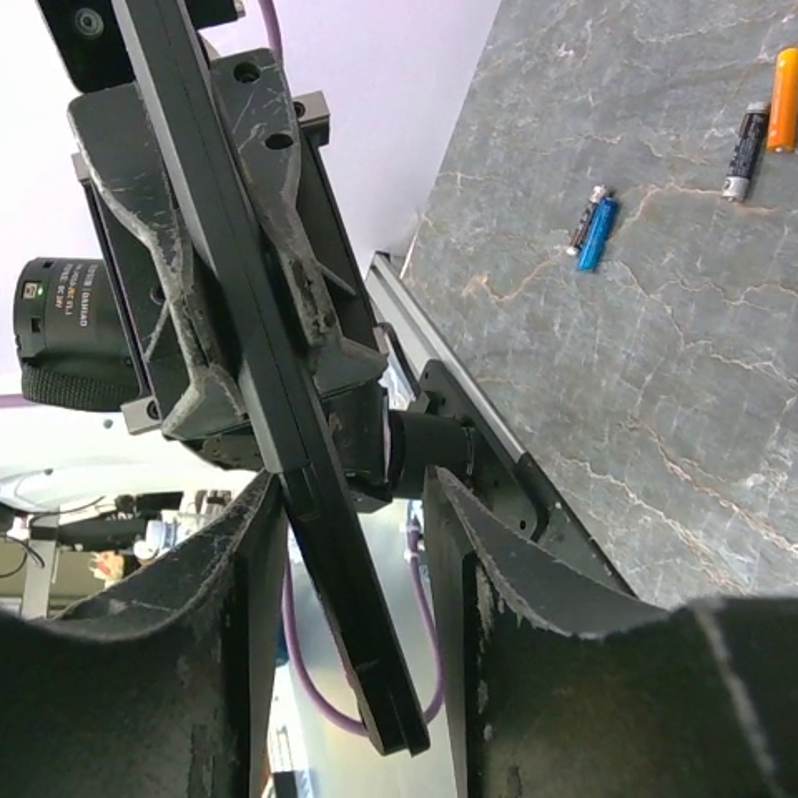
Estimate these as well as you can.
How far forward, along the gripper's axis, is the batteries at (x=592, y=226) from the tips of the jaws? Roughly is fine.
0.24m
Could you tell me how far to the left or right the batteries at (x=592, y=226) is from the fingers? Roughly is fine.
right: 0.14m
